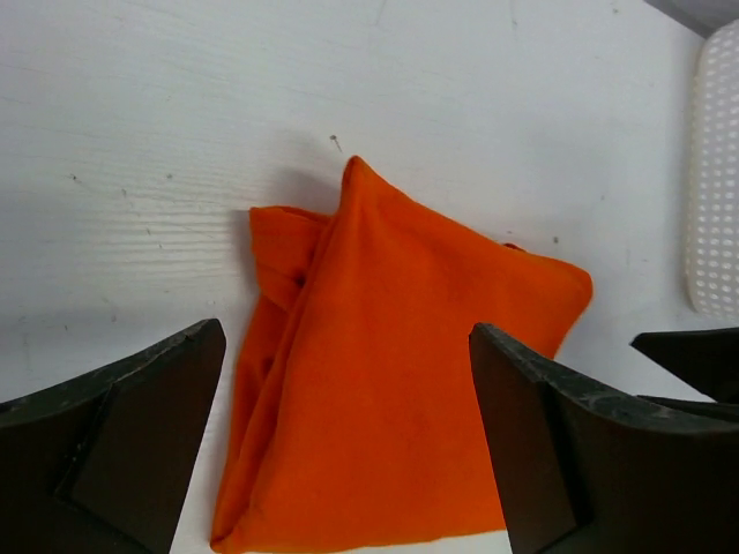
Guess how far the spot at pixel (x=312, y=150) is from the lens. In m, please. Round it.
I'd estimate 0.24 m.

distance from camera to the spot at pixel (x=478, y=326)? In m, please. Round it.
It's roughly 0.14 m from the lens.

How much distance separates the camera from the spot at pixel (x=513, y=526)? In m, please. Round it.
0.11 m or so.

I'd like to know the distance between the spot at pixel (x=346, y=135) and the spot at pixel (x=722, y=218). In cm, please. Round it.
roughly 41 cm

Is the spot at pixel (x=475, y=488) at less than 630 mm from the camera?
Yes.

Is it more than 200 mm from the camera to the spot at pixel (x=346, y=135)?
Yes.

